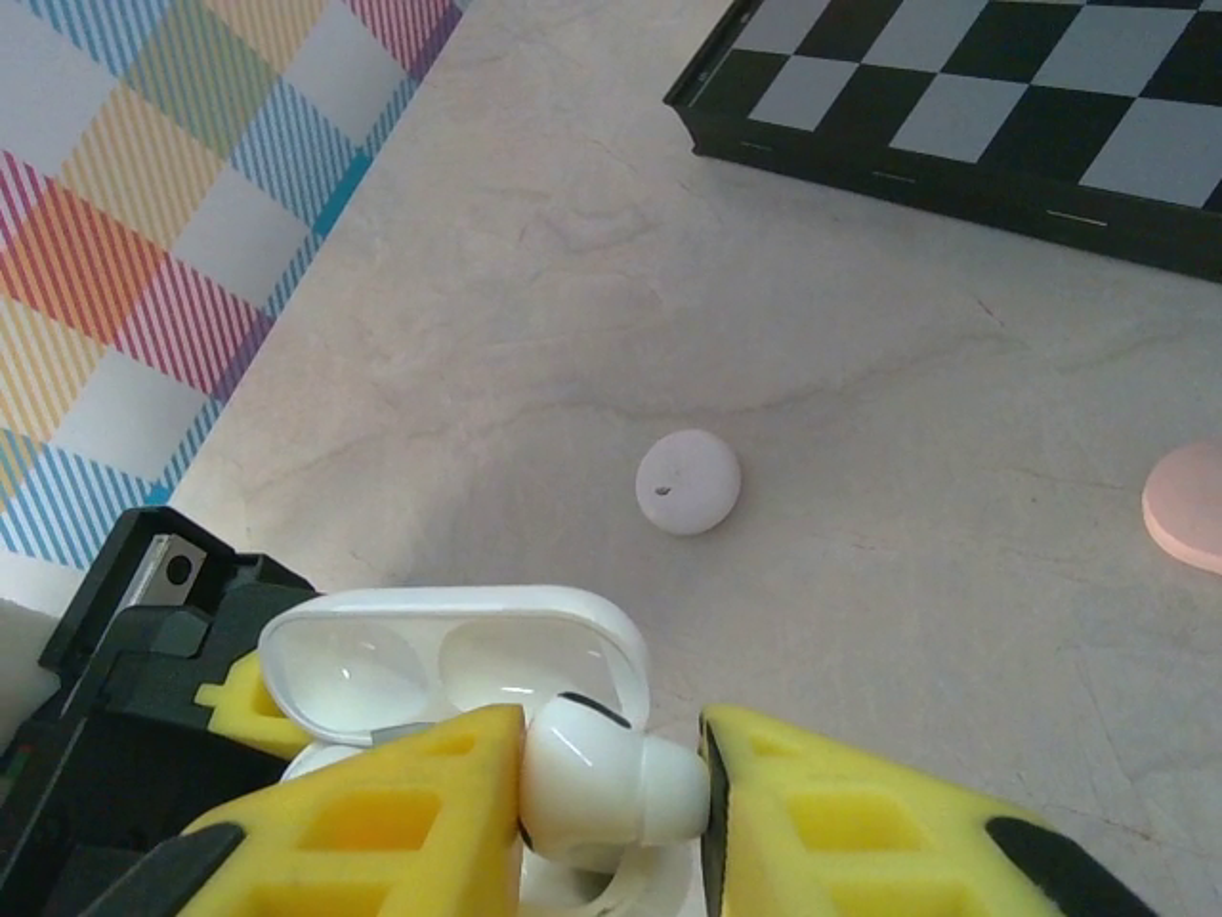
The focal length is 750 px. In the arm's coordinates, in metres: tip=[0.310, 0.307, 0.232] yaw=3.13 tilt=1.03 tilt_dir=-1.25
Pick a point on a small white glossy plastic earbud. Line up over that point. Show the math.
Small white glossy plastic earbud: at (596, 768)
Spot straight below the gripper: (614, 744)
Error right in the picture ≈ 0.004 m
Error up in the picture ≈ -0.004 m
Picture right, in the arm's axes = (cos(yaw), sin(yaw)) = (cos(3.13), sin(3.13)) = (-1.000, 0.012)
Picture up, in the arm's axes = (-sin(yaw), cos(yaw)) = (-0.012, -1.000)
Move = error right × picture right + error up × picture up = 0.004 × (-1.000, 0.012) + (-0.004) × (-0.012, -1.000) = (-0.004, 0.004) m
Goal = tip + move = (0.310, 0.307) + (-0.004, 0.004) = (0.306, 0.311) m
Distance to move = √((-0.004)² + 0.004²) = 0.006 m
Lined up already (within 0.02 m)? 0.006 < 0.02, so yes
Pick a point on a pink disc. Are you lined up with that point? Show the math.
Pink disc: at (1188, 507)
Spot straight below the gripper: (614, 744)
Error right in the picture ≈ 0.105 m
Error up in the picture ≈ 0.084 m
Picture right, in the arm's axes = (cos(yaw), sin(yaw)) = (cos(3.13), sin(3.13)) = (-1.000, 0.012)
Picture up, in the arm's axes = (-sin(yaw), cos(yaw)) = (-0.012, -1.000)
Move = error right × picture right + error up × picture up = 0.105 × (-1.000, 0.012) + 0.084 × (-0.012, -1.000) = (-0.106, -0.083) m
Goal = tip + move = (0.310, 0.307) + (-0.106, -0.083) = (0.204, 0.224) m
Distance to move = √((-0.106)² + (-0.083)²) = 0.135 m
Lined up (within 0.02 m)? 0.135 ≥ 0.02, so no
